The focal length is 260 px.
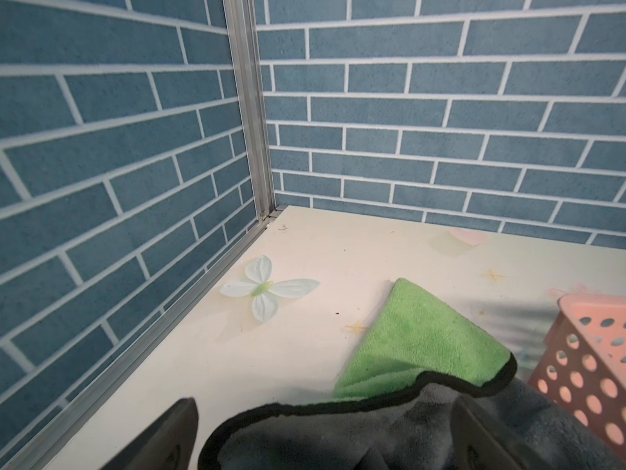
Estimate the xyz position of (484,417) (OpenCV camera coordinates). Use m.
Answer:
(0.052, 0.052, 0.074)

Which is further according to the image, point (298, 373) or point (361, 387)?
point (298, 373)

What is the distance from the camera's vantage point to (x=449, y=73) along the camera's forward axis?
14.46 inches

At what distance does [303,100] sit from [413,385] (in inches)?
16.74

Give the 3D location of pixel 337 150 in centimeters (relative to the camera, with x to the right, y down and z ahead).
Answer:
(4.5, -13.8, 47.5)

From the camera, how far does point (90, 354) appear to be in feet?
0.91

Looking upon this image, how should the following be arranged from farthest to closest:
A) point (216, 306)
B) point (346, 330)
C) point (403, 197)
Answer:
point (403, 197) > point (216, 306) > point (346, 330)

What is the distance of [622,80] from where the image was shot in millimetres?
303

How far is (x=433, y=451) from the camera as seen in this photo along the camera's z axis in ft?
0.51

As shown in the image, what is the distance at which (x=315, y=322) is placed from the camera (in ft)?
0.90

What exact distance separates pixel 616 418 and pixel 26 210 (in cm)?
41.9

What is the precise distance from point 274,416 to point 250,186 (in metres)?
0.40

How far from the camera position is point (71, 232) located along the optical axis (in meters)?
0.26

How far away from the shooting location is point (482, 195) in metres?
0.42

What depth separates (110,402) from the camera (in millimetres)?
215

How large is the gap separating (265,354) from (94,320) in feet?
0.62

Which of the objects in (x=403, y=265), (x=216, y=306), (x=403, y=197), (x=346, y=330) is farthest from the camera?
(x=403, y=197)

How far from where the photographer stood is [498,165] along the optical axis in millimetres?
392

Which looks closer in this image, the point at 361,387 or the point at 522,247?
the point at 361,387

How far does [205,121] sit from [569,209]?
0.55 meters

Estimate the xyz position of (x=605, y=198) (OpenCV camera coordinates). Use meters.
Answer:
(0.414, -0.048, 0.359)

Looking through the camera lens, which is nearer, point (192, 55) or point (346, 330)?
point (346, 330)

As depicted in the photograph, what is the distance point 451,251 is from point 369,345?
212 mm
